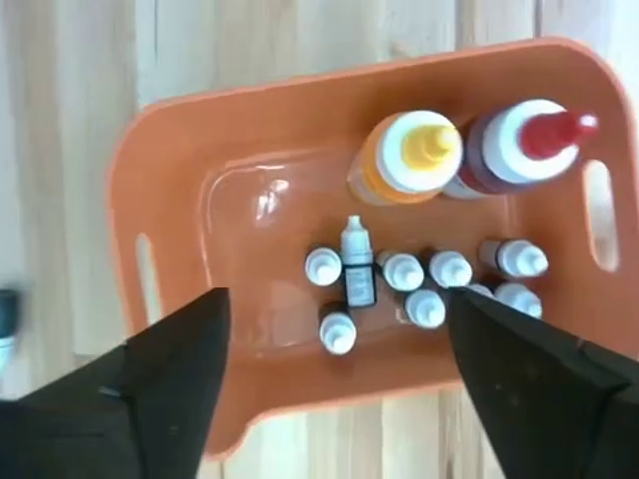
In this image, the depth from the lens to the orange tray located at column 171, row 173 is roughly 20 cm.
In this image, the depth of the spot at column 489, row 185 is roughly 17 cm.
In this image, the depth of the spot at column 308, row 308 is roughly 25 cm.
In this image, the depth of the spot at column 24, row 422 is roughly 4 cm.
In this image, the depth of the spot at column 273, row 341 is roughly 25 cm.
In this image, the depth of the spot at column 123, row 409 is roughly 5 cm.
